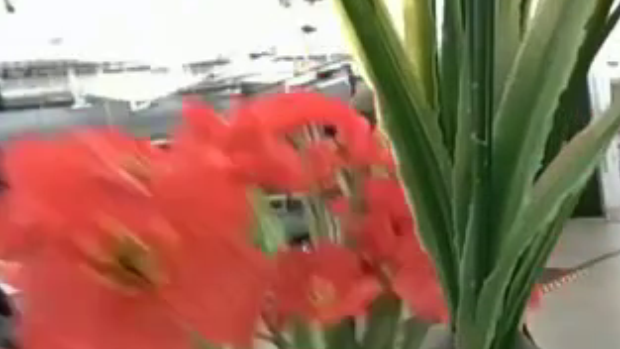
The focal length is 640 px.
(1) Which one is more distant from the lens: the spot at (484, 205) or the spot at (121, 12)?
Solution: The spot at (121, 12) is deeper.
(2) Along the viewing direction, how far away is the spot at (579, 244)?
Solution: I'd estimate 5.04 m.
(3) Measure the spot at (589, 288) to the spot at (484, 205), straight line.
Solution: About 4.23 m, straight-line.
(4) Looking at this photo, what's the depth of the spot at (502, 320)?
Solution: Estimated at 0.09 m.
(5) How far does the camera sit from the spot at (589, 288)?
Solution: Somewhere near 3.87 m.
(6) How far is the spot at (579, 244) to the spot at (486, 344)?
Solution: It's about 5.45 m.
